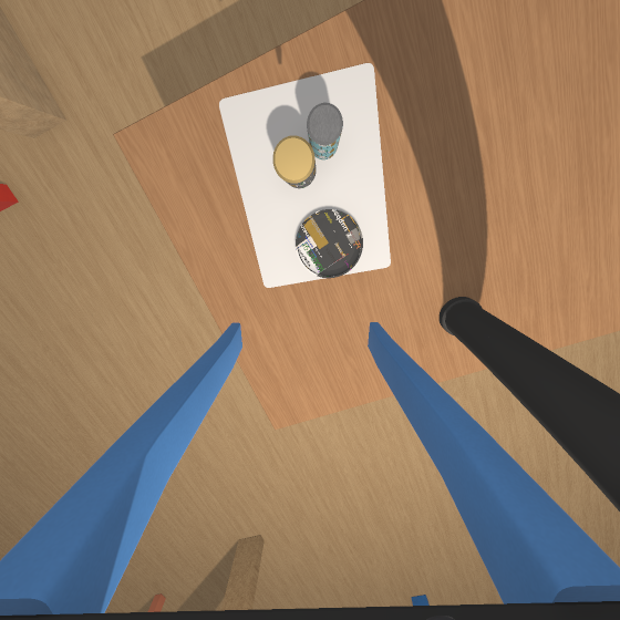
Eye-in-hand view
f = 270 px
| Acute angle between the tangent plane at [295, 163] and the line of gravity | 90 deg |
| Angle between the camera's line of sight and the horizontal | 70 deg |
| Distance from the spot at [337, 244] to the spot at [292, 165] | 195 mm |
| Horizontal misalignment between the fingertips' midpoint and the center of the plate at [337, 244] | 27 mm |
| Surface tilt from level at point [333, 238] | 0 deg |
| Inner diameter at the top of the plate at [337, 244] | 134 mm |
